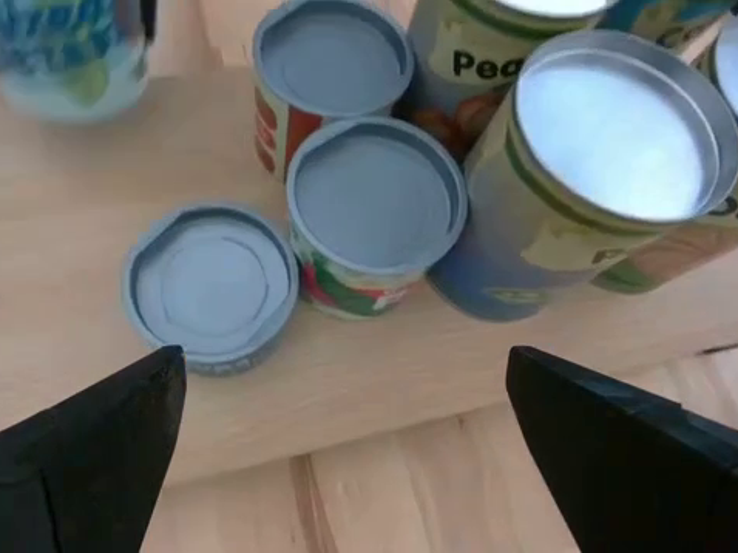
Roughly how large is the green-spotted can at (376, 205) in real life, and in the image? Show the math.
True size ≈ 7.4 cm
Endpoints: (365, 117), (389, 307)
Size in the image = √((389 - 365)² + (307 - 117)²) = 192 px
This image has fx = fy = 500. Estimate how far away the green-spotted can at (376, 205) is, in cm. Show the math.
Depth = focal length · true size / size in the image = 500 · 7.4 / 192 = 19.3 cm
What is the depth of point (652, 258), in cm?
20.0
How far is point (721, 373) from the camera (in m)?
0.27
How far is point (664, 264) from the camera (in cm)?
20.2
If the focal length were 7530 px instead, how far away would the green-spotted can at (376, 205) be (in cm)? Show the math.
Depth = focal length · true size / size in the image = 7530 · 7.4 / 192 = 290.2 cm
